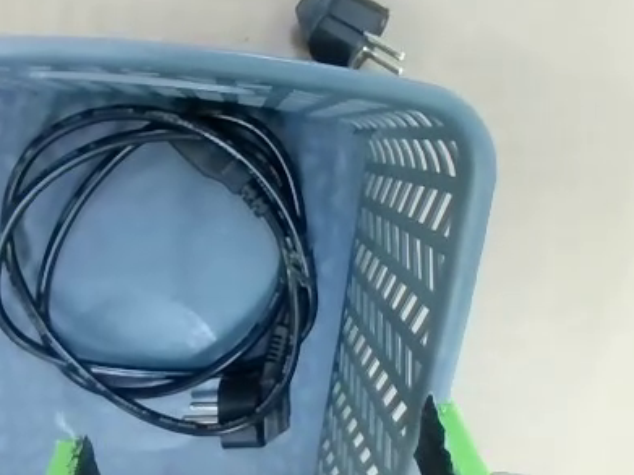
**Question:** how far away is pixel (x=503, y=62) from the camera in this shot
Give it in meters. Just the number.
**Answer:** 0.28

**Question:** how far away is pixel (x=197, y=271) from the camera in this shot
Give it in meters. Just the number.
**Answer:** 0.29

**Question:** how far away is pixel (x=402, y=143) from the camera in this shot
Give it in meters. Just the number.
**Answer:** 0.22

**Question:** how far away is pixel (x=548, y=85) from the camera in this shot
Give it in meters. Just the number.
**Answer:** 0.29

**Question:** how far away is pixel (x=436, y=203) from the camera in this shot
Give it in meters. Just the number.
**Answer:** 0.19

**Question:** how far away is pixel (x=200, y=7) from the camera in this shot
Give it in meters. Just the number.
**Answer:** 0.26

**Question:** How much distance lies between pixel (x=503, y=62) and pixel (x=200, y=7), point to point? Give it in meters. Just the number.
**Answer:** 0.15

